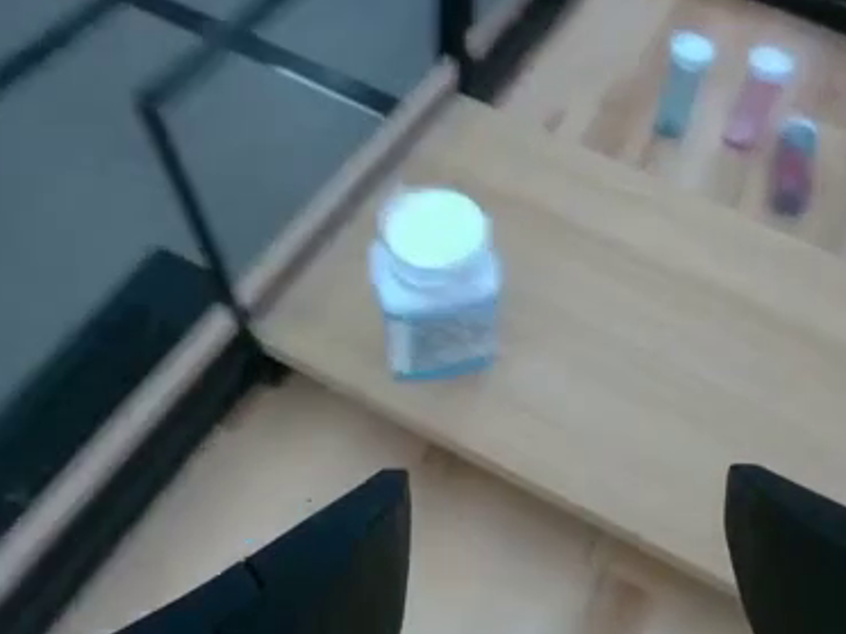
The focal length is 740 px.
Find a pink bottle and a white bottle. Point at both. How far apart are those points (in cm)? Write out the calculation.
Pink bottle: at (769, 60), depth: about 44.5 cm
White bottle: at (430, 255), depth: about 26.8 cm
Gap in the image plane: about 24.0 cm
Depth gap = 44.5 - 26.8 = 17.7 cm
Straight-line distance = sqrt(gap in the image plane^2 + depth gap^2) = sqrt(24.0^2 + 17.7^2) = 29.8 cm
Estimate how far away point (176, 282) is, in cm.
72.6
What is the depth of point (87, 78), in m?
1.67
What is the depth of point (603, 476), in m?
0.32
